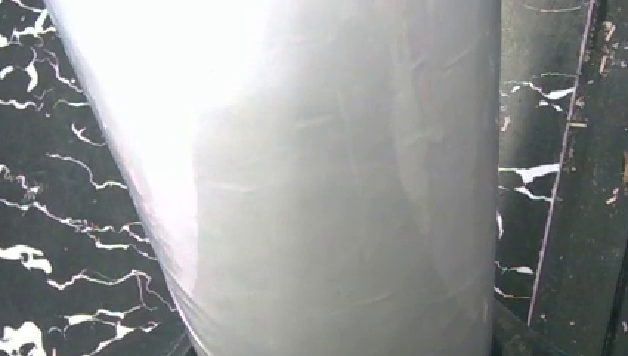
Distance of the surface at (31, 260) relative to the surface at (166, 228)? 351 mm.
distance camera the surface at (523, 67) 284 mm.
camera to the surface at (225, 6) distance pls 64 mm.
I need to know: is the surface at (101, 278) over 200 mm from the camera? Yes.
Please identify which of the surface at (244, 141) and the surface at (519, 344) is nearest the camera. The surface at (244, 141).
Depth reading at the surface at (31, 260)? 397 mm.
